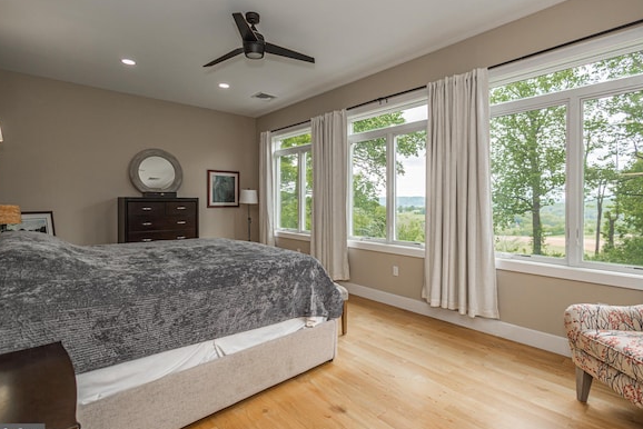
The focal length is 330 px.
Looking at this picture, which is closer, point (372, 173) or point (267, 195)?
point (372, 173)

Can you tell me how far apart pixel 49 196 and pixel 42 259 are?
356 cm

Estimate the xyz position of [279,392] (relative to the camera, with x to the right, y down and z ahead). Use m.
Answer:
(-0.27, 1.15, 2.16)

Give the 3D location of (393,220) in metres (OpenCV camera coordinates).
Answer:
(0.89, 0.07, 4.11)

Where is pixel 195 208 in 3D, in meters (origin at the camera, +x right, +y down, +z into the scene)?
(-1.92, -0.10, 5.08)

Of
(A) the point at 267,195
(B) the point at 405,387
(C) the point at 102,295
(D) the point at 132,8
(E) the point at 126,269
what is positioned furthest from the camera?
(A) the point at 267,195

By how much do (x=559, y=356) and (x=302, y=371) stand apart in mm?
2053

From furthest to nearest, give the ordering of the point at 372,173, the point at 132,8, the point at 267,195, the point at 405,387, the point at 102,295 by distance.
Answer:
the point at 267,195 > the point at 372,173 > the point at 132,8 > the point at 405,387 > the point at 102,295

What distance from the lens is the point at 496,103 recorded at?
311 cm

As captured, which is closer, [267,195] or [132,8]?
[132,8]

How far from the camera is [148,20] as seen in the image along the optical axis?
9.67 feet

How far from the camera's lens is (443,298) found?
3.31 metres

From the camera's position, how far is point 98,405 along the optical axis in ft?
4.89

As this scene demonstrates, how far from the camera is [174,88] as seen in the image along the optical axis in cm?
472

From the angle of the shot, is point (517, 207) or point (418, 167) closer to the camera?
point (517, 207)

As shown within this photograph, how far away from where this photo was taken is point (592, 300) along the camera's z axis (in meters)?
2.53

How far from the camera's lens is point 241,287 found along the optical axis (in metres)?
2.02

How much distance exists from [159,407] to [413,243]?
3.00 metres

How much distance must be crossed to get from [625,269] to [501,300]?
0.93 metres

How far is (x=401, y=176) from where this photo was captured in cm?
404

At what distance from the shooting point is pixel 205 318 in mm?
1847

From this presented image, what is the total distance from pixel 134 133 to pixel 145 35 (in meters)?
2.15

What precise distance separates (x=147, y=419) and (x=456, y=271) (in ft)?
9.02
